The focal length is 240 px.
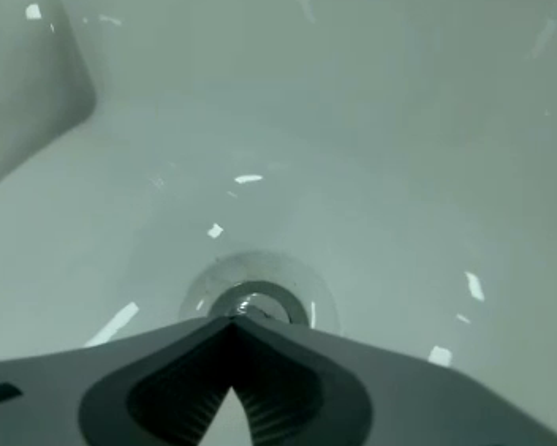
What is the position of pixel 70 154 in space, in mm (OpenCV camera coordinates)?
(-347, -112, 299)

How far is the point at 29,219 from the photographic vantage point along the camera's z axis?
257mm

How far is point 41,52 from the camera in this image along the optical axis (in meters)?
0.244

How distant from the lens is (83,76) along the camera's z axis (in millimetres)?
304

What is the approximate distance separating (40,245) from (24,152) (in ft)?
0.639

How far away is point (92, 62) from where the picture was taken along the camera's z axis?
29.8cm

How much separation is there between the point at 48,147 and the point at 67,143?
0.042m

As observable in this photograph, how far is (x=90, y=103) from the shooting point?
322 millimetres

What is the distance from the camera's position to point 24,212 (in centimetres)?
25.6

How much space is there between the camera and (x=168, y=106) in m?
0.328

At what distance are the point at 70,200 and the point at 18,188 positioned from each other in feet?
0.414

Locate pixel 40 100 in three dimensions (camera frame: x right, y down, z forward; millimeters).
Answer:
(-442, -229, 279)

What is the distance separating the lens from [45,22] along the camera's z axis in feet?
0.726

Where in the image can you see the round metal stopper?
(260, 306)

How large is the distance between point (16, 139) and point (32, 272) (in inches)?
10.43
